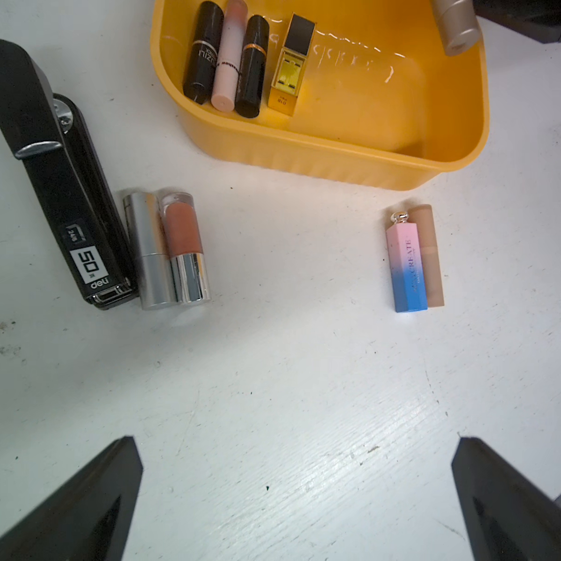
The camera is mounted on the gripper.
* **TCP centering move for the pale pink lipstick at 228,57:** left 6cm, then up 12cm
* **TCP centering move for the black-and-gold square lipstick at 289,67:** left 1cm, then up 11cm
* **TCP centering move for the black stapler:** left 14cm, then up 5cm
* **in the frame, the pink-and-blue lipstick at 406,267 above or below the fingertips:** above
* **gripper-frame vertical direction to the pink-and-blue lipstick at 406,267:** down
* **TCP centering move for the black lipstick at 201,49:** left 8cm, then up 12cm
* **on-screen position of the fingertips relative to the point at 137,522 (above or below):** above
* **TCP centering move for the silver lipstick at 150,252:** left 10cm, then up 1cm
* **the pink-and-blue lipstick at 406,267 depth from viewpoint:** 26cm
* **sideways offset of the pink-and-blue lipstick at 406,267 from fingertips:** right 8cm
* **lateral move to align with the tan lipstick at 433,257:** right 11cm
